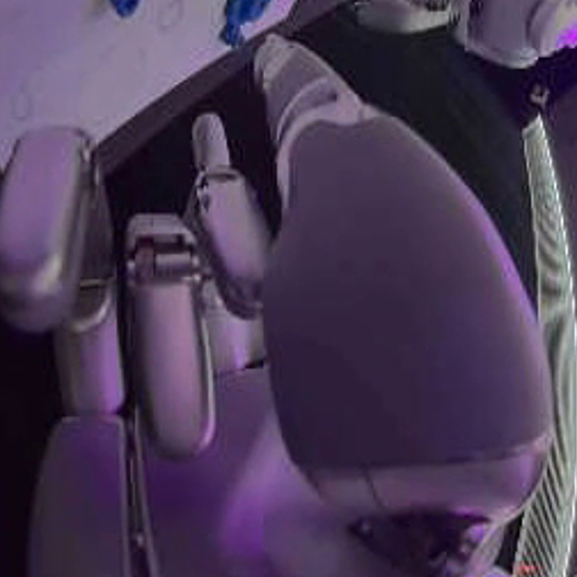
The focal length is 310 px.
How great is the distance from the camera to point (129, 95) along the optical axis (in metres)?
0.203

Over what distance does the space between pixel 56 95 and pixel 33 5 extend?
6.2cm

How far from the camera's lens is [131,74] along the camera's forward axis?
0.608 ft

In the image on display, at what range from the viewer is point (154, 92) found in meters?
0.233

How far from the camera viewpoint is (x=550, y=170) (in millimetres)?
1764

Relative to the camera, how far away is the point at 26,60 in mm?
93

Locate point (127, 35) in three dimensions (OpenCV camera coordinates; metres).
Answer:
(-0.103, -0.119, 0.147)

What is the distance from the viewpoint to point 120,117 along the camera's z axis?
0.713 ft

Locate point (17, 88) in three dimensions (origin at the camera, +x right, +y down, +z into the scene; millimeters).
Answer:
(-132, -66, 100)

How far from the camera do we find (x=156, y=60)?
0.200 metres

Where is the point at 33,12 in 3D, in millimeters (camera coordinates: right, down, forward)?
(-107, -81, 78)

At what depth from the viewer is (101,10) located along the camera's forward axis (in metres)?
0.111

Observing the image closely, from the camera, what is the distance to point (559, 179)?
1.674 m
